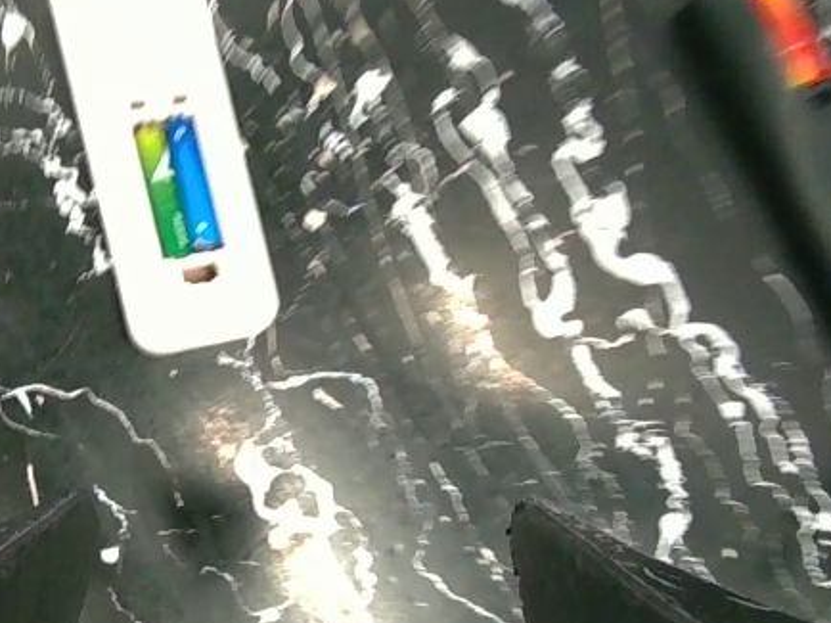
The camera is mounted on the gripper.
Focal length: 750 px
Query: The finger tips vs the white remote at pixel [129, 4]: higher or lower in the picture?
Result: lower
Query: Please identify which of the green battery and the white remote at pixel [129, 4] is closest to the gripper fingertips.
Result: green battery
